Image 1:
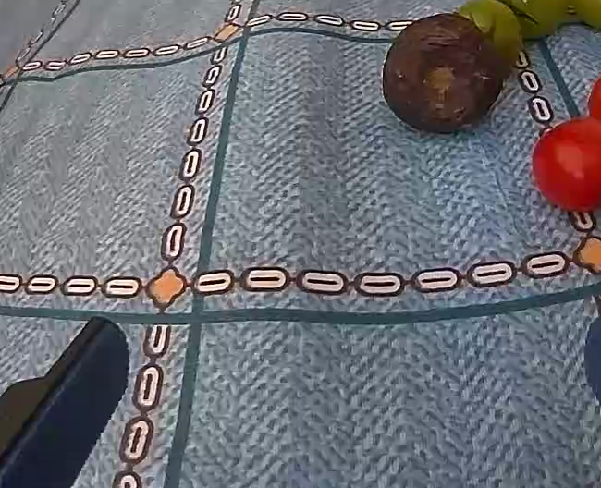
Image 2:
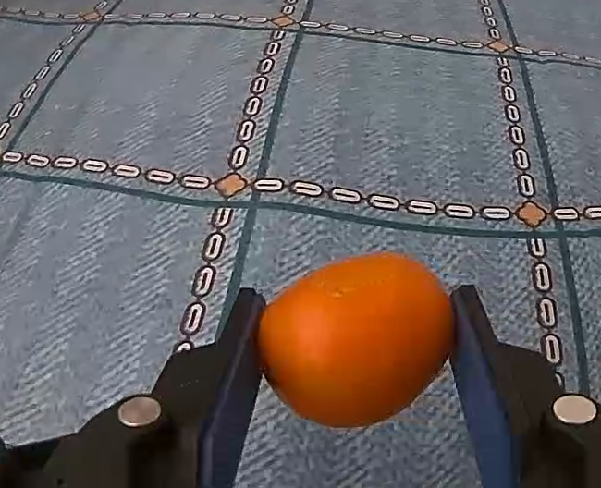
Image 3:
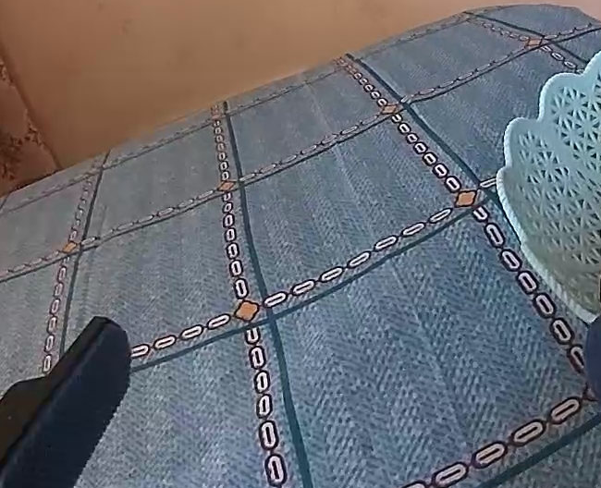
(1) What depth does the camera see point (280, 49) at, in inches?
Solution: 43.6 inches
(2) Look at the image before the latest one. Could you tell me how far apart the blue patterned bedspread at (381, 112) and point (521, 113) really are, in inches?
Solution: 2.8 inches
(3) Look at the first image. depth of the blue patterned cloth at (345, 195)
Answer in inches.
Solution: 7.0 inches
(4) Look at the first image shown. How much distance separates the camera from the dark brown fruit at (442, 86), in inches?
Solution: 6.8 inches
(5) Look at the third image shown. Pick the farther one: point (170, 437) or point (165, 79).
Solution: point (165, 79)
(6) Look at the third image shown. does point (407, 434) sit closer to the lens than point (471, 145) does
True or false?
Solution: true
